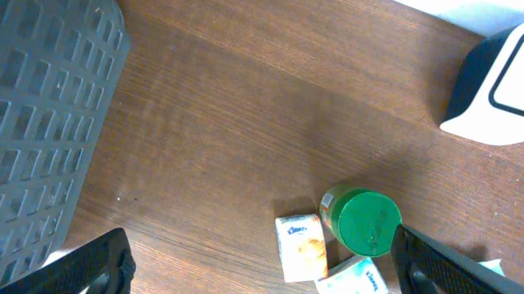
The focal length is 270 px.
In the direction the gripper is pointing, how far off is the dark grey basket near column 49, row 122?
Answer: 14.8 centimeters
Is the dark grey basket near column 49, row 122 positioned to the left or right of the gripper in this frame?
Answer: left
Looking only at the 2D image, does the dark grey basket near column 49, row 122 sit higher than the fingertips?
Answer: yes
